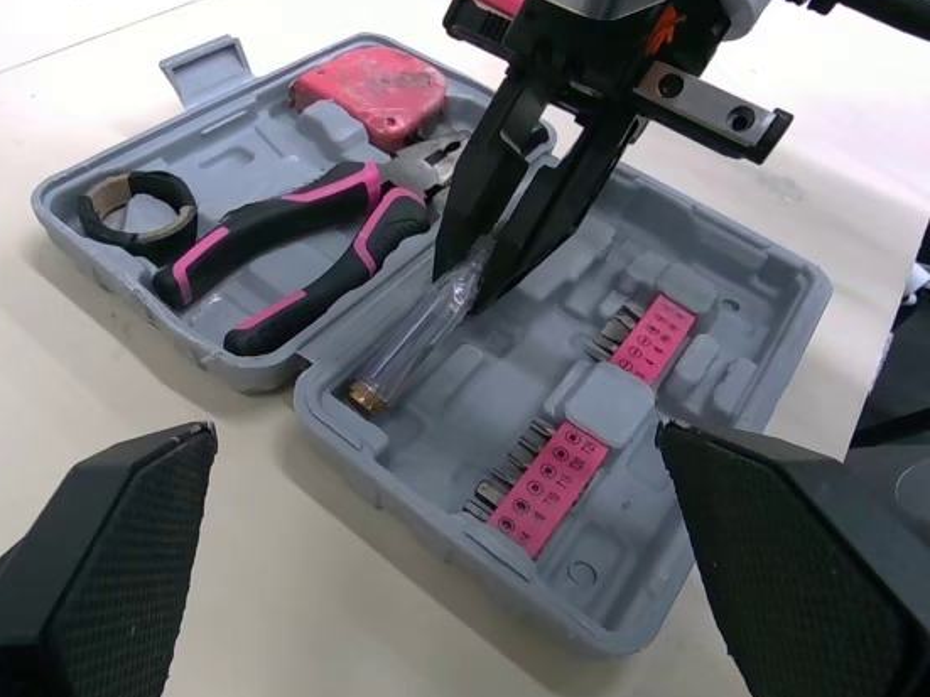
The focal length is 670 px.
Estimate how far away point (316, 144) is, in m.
0.282
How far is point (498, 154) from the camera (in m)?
0.199
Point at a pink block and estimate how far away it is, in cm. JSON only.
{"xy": [365, 95], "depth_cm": 29.4}
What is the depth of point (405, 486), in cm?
17.9
